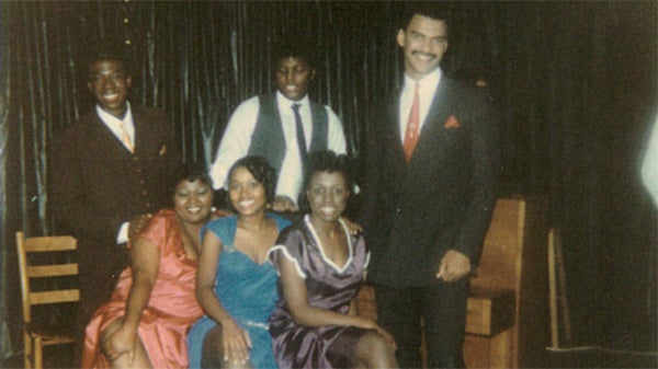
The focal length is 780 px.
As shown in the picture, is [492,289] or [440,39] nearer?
[440,39]

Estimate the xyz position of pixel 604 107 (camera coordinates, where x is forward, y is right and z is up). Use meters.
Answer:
(4.98, 1.76, 0.49)

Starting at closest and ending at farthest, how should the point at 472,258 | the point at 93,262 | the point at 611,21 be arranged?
1. the point at 472,258
2. the point at 93,262
3. the point at 611,21

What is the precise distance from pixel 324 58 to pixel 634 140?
7.12 ft

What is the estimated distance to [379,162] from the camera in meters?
2.97

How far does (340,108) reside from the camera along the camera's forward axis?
18.7 feet

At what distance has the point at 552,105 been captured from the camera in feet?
16.8

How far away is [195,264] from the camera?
3.28m

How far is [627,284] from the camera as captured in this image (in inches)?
199

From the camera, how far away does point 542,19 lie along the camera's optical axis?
509cm

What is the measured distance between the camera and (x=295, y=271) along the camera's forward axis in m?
2.98

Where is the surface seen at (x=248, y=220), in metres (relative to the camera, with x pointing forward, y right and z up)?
(3.21, -0.33, -0.15)

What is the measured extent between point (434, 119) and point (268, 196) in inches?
33.0

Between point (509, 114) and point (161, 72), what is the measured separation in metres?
2.31

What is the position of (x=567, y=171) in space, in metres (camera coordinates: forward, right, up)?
(5.14, 1.57, 0.09)

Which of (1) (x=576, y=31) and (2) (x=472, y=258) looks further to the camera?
(1) (x=576, y=31)

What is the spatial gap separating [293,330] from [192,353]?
424mm

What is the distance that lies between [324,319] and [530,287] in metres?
1.45

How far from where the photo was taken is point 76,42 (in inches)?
189

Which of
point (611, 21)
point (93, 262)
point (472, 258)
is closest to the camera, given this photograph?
point (472, 258)

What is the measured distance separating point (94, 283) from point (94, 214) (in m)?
0.35

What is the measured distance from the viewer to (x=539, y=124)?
17.0 feet
